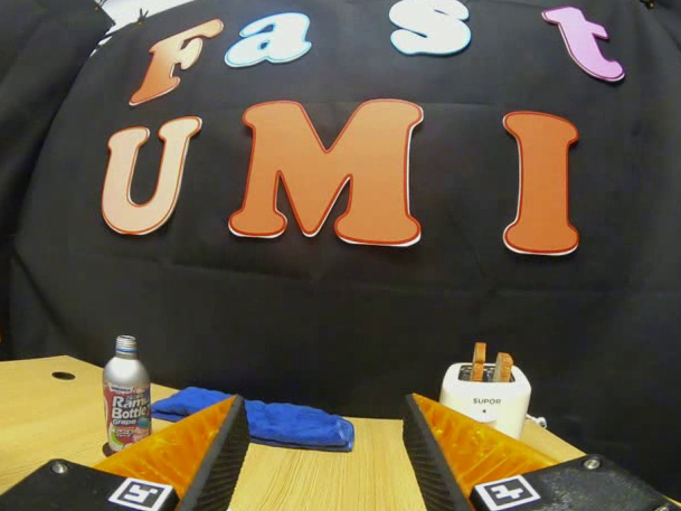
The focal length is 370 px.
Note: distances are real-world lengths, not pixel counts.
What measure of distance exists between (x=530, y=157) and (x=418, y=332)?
0.398 metres

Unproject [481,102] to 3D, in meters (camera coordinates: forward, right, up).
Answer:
(0.578, 0.270, 0.323)

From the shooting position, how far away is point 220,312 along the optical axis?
2.222 feet

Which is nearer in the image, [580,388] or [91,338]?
[580,388]

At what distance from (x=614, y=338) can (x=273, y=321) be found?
63.7cm

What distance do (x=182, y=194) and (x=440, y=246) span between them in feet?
1.806

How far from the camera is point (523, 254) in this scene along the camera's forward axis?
21.24 inches

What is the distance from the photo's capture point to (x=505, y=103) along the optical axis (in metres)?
0.562

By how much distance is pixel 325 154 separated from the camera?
65.1 centimetres

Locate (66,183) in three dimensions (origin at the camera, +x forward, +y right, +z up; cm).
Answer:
(82.0, -82.2, 23.9)

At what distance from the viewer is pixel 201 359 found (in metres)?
0.676

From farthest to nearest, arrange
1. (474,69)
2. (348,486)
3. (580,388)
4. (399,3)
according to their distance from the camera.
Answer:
(399,3) > (474,69) > (580,388) > (348,486)

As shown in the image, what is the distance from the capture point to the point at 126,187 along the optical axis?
0.767 m

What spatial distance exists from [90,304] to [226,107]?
2.143ft

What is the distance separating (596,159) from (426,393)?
0.571m

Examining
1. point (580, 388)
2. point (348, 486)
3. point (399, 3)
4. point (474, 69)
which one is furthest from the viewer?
point (399, 3)

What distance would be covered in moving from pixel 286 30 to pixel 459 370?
3.190 ft

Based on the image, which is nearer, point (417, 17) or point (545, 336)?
point (545, 336)

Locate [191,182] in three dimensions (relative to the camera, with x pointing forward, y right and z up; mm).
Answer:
(721, -326, 181)

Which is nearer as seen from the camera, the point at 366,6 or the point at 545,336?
the point at 545,336

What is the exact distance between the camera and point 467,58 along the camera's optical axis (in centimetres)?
60.4

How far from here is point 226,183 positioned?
27.55 inches

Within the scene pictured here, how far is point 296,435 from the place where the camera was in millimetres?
495
